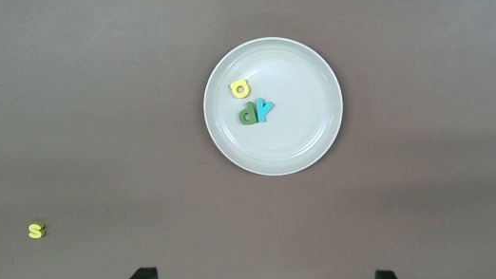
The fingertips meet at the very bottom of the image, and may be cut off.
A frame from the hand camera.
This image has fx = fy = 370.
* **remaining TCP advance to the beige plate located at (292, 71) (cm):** 38.6
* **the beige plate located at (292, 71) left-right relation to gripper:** right
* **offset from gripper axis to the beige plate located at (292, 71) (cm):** 1.2 to the right, 12.2 up
